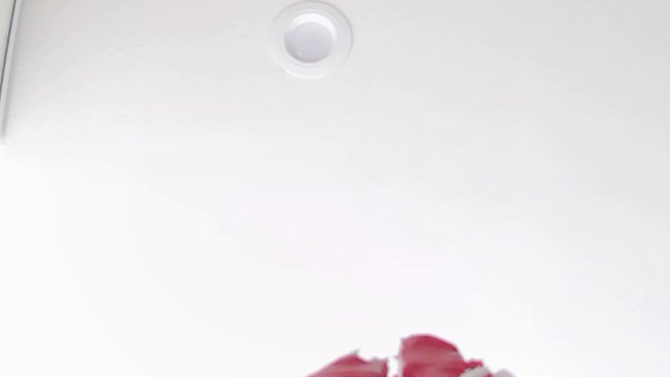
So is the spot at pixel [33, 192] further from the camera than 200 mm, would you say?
yes
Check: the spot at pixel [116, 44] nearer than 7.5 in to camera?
no
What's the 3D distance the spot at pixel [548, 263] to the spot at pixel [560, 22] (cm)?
9 cm
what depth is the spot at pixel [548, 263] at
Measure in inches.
13 in
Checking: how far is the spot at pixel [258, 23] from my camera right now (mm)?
347 mm
